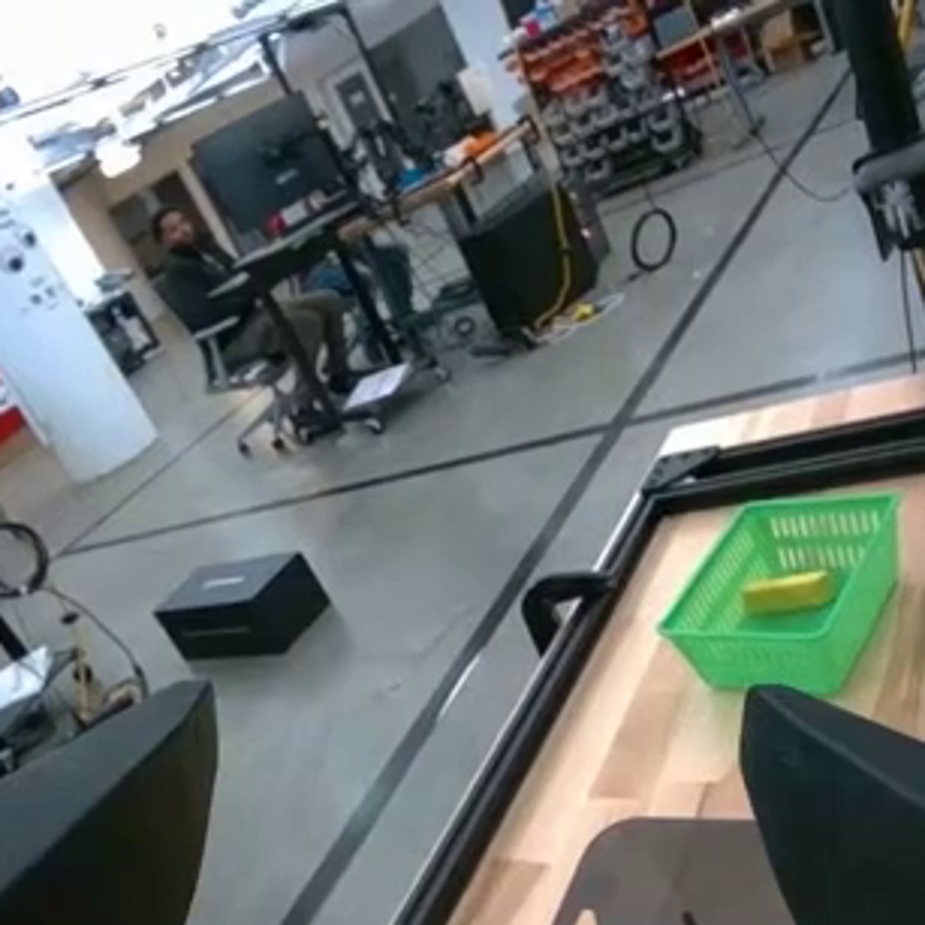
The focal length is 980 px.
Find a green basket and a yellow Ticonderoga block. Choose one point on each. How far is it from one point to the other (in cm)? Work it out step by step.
Green basket: at (827, 531), depth ≈ 66.3 cm
Yellow Ticonderoga block: at (793, 592), depth ≈ 61.4 cm
Difference in the image plane ≈ 5.8 cm
Depth difference = 66.3 - 61.4 = 4.9 cm
Total distance = √(difference in the image plane² + depth difference²) = √(5.8² + 4.9²) = 7.6 cm
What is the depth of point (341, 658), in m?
2.747
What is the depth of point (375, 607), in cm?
290.8
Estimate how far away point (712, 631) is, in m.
0.637
